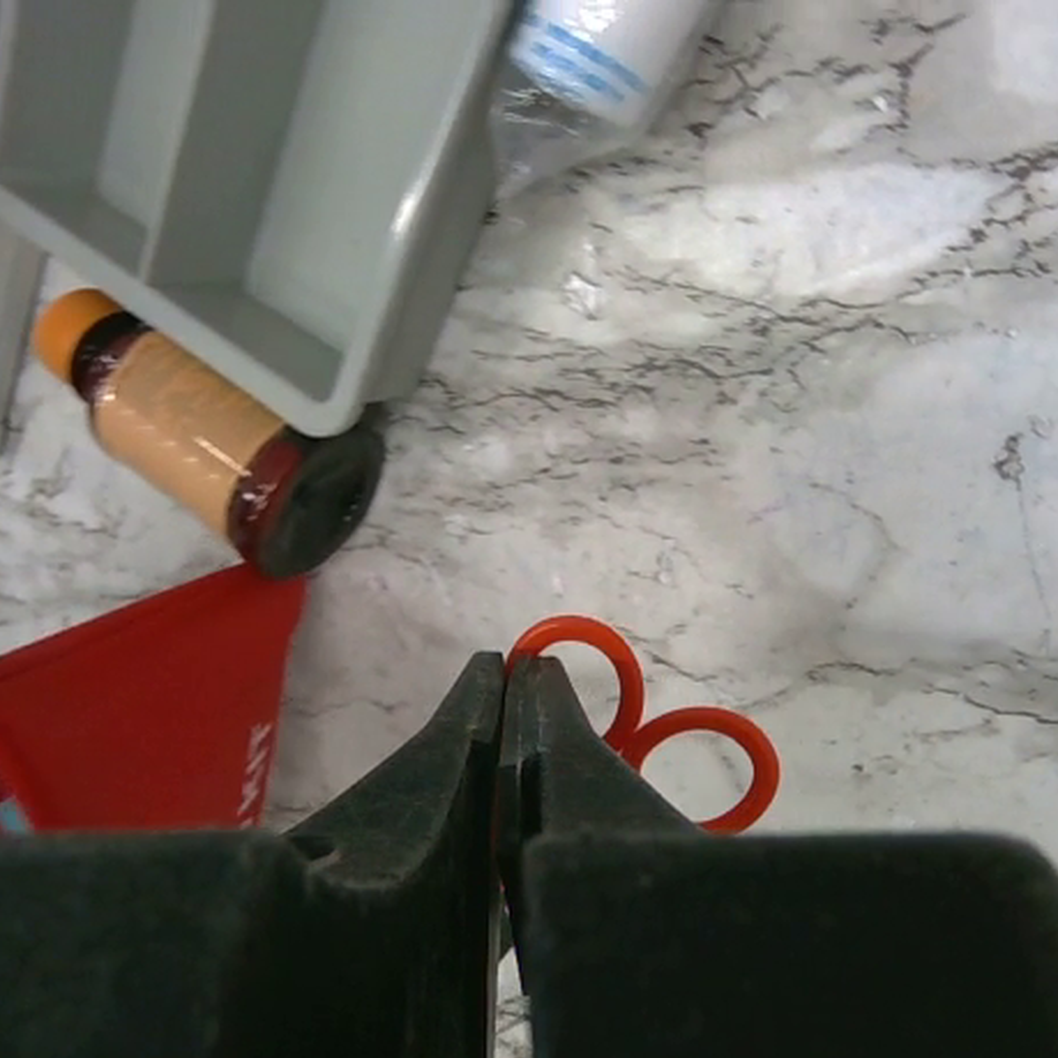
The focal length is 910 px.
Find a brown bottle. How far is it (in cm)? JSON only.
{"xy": [282, 494], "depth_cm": 21.3}
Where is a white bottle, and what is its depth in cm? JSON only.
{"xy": [605, 56], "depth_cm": 16.4}
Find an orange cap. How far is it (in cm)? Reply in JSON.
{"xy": [67, 321], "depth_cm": 24.3}
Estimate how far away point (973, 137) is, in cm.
16.9
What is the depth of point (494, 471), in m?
0.232
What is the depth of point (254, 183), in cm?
23.7
